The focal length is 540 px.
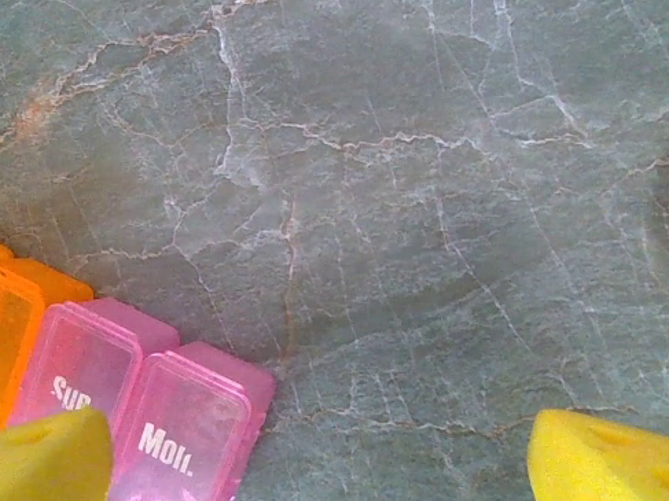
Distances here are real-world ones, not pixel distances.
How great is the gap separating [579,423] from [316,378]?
68mm

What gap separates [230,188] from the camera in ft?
0.463

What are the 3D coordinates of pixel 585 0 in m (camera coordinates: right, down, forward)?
(0.058, -0.057, 0.122)

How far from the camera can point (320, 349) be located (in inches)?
5.40

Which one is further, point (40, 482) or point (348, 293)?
point (348, 293)

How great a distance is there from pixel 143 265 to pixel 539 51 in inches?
4.51

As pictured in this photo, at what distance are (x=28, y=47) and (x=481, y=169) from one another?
0.134 meters

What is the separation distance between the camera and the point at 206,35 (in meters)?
0.141

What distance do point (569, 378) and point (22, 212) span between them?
154 millimetres

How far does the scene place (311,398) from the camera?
0.453ft

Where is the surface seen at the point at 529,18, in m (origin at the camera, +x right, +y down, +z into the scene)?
(0.046, -0.054, 0.125)

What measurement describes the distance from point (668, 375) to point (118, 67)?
0.158 m

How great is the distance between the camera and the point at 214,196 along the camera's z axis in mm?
142

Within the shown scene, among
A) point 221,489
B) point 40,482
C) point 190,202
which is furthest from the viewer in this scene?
point 190,202

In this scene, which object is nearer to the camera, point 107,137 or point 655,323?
point 655,323

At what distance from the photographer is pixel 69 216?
151 millimetres

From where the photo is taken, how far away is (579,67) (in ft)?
0.403

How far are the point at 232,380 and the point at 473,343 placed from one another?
0.057 metres

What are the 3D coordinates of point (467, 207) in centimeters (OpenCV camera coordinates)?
(3.2, -1.0, 12.9)

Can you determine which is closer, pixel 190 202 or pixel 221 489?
pixel 221 489

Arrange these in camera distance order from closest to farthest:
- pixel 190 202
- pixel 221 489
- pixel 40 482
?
1. pixel 40 482
2. pixel 221 489
3. pixel 190 202

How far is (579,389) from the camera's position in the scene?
0.125 metres

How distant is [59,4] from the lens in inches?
5.92
